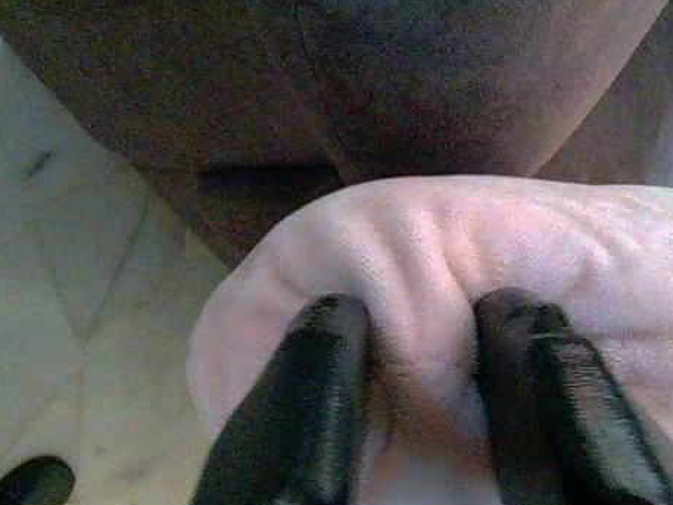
In terms of distance to the camera, between the point at (259,276) and the point at (499,463) the larger belongs to the point at (259,276).
The camera is separated from the point at (479,53) by 192 mm.
The estimated depth of the point at (507,27) from the camera is 186 mm.
Measured point to point, the point at (259,276) and the point at (507,27) are 121 mm apart.
From the lens, the point at (414,410) is about 93 mm away.
The point at (607,277) has a depth from the camera of 101 mm.
